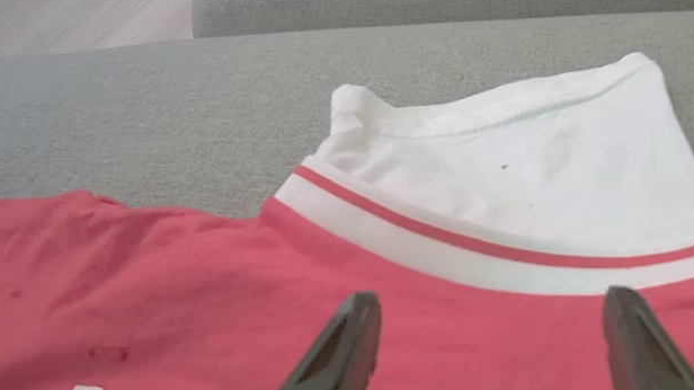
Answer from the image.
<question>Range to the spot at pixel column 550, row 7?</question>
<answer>16.6 in</answer>
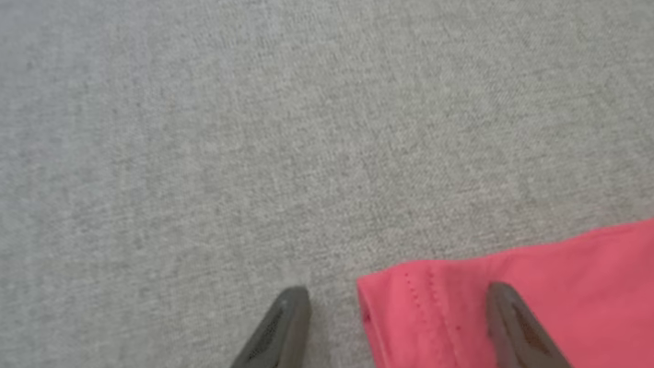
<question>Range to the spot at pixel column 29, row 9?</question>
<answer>6.6 in</answer>
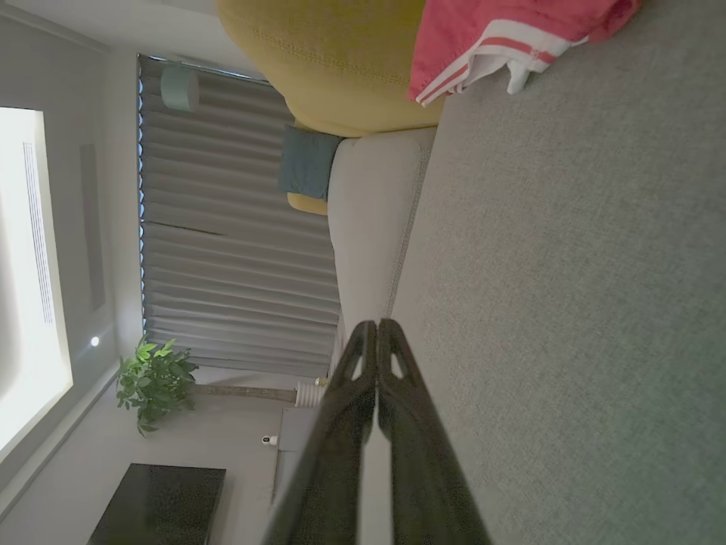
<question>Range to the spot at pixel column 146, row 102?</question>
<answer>135.3 in</answer>
